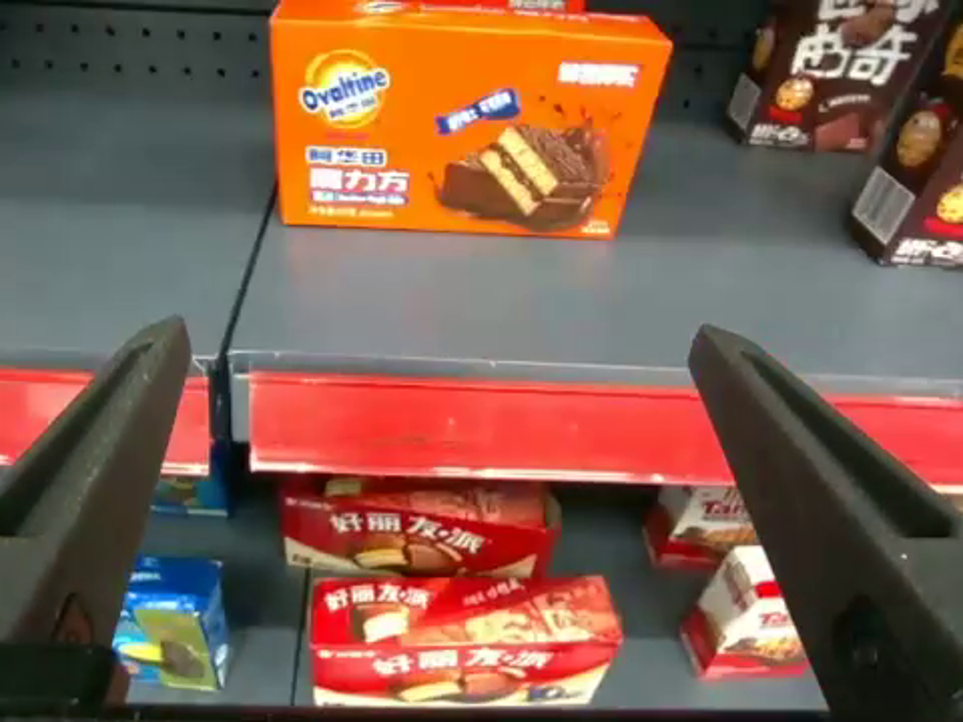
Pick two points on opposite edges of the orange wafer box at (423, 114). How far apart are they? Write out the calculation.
Actual size: about 16.4 cm
Edge pixels: (275, 108), (646, 125)
Size in pixels = sqrt((646 - 275)^2 + (125 - 108)^2) = 371 px
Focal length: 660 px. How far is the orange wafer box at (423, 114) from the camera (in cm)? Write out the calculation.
Depth = focal length * actual size / size in pixels = 660 * 16.4 / 371 = 29.2 cm
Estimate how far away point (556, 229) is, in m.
0.327
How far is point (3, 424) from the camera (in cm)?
25.5
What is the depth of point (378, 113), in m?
0.289
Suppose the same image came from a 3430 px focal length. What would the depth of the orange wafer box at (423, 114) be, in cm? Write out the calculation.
Depth = focal length * actual size / size in pixels = 3430 * 16.4 / 371 = 151.6 cm
